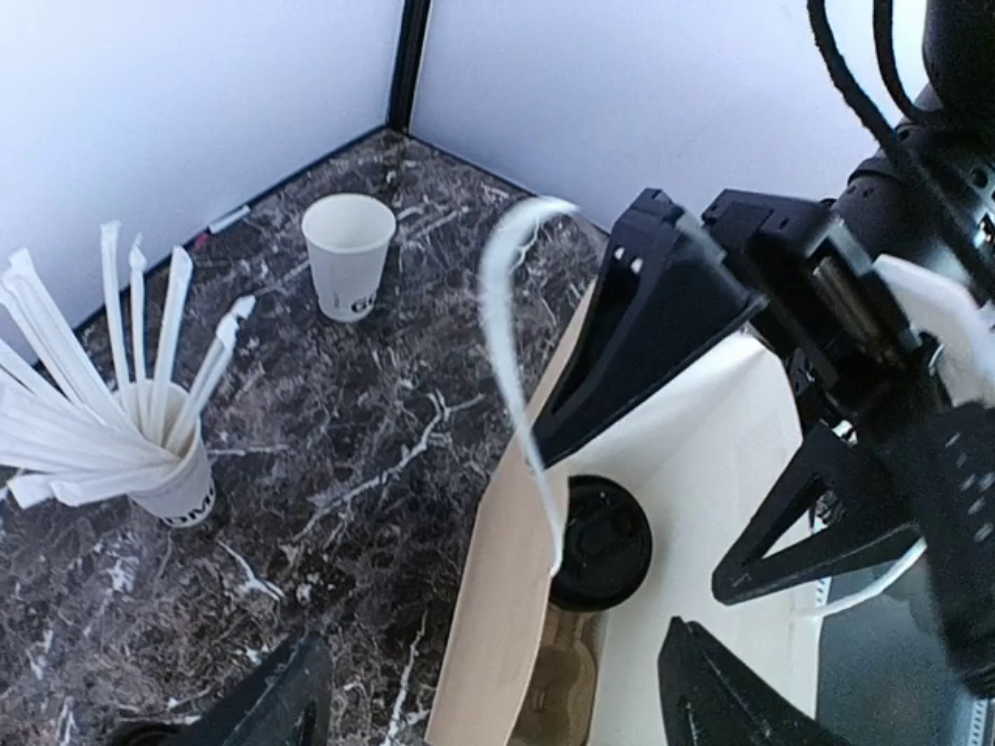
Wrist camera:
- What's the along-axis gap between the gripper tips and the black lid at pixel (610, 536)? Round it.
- About 18 centimeters.
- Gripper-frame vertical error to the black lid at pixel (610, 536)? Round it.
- 13 centimeters down.
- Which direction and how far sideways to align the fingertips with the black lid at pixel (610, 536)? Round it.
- 7 centimeters to the right.
